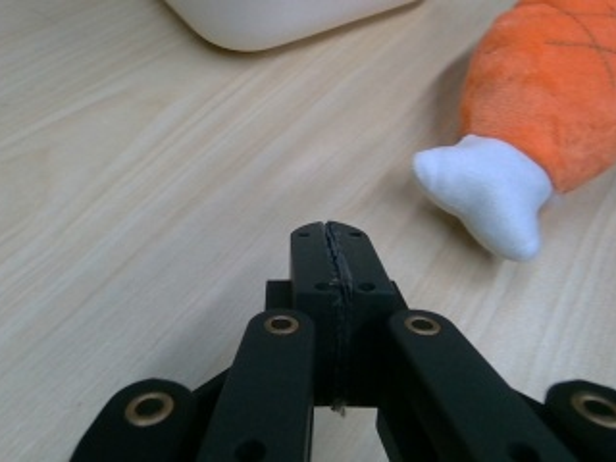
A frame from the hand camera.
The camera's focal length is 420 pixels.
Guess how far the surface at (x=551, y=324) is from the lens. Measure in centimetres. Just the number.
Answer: 15.5
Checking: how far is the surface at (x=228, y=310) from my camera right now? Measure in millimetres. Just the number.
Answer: 139
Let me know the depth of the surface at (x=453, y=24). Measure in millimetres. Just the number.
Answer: 249
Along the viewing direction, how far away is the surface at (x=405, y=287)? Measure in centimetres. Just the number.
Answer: 15.3
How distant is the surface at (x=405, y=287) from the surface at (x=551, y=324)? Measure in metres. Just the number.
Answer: 0.055
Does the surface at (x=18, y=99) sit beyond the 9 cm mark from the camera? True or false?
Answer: true
